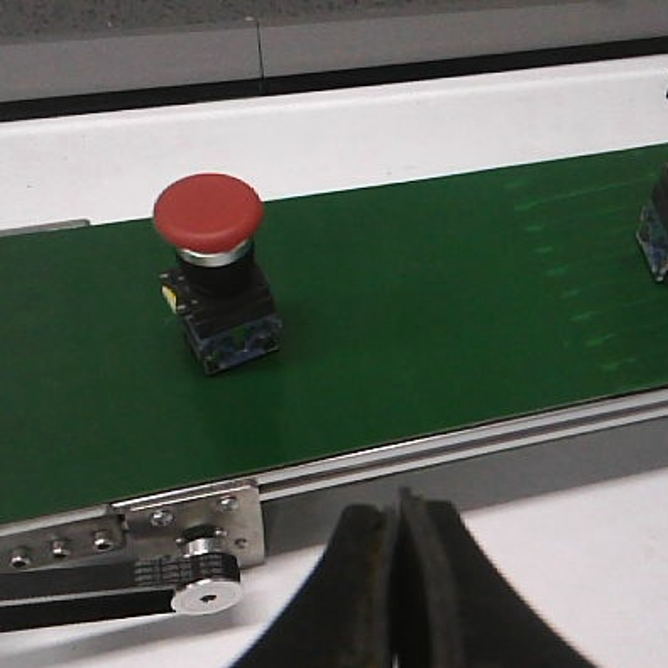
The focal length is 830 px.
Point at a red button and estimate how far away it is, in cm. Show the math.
Pixel: (207, 212)
Endpoints: (154, 213), (261, 213)
Size in pixels = 261 - 154 = 107 px
Real size ≈ 3.6 cm
Depth = focal length × real size / size in pixels = 830 × 3.6 / 107 = 27.9 cm
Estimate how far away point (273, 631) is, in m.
0.079
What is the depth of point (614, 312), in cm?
37.6
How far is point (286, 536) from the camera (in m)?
0.372
